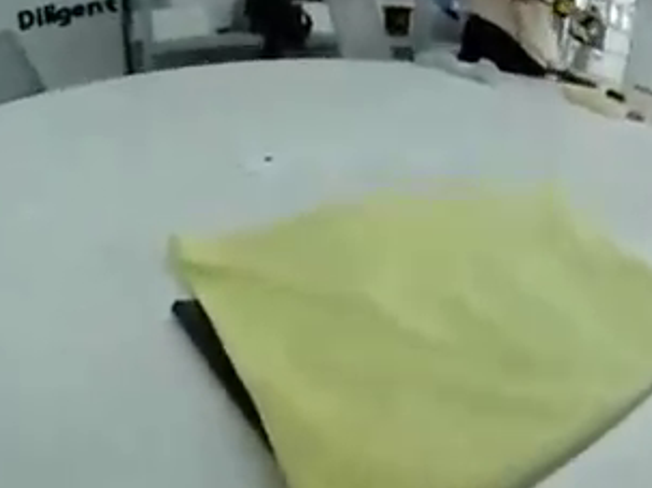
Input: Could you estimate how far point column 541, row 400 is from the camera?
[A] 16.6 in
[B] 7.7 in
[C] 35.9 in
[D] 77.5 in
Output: B
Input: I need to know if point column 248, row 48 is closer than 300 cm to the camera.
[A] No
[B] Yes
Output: B
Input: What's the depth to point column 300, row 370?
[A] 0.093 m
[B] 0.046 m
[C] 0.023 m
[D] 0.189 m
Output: D
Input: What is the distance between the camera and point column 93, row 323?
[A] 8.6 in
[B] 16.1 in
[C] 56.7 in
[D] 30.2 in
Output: A
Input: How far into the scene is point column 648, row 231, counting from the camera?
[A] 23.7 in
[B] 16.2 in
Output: B
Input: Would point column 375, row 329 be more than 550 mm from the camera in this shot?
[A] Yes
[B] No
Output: B
